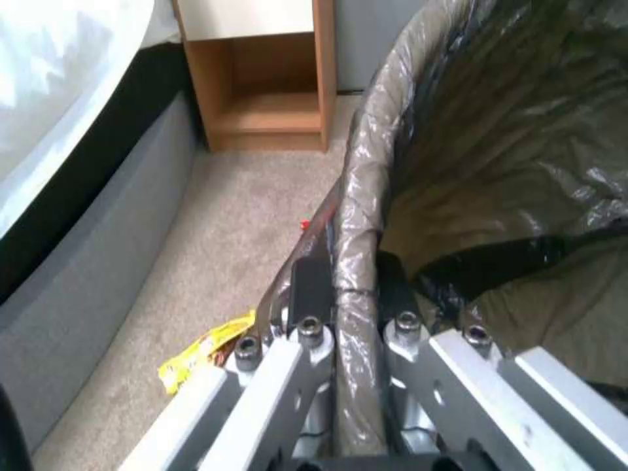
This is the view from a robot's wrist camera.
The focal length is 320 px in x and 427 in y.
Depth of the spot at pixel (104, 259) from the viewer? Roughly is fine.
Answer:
Approximately 62 cm.
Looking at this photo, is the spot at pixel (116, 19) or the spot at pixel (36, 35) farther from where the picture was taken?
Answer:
Looks like the spot at pixel (116, 19).
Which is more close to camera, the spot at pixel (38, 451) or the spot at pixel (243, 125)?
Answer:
Going with the spot at pixel (38, 451).
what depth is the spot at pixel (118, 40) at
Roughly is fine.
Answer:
It's 56 cm away.
